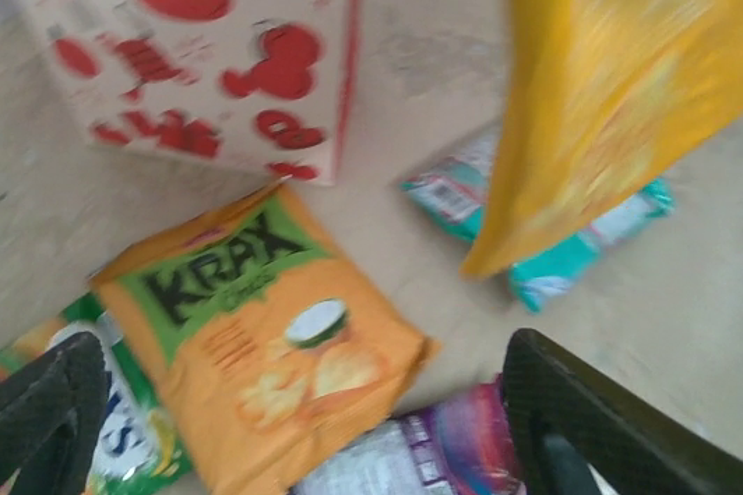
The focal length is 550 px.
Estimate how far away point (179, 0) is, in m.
0.294
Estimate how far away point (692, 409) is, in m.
0.334
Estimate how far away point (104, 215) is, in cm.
41.6
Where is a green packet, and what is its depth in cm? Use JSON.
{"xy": [138, 455], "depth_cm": 30.9}
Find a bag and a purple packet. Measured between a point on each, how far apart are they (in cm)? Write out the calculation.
Bag: at (275, 354), depth: about 31.5 cm
Purple packet: at (446, 455), depth: about 29.5 cm
Gap across the image: about 10.6 cm
Depth gap = 31.5 - 29.5 = 2.0 cm
Total distance = sqrt(gap across the image^2 + depth gap^2) = sqrt(10.6^2 + 2.0^2) = 10.8 cm
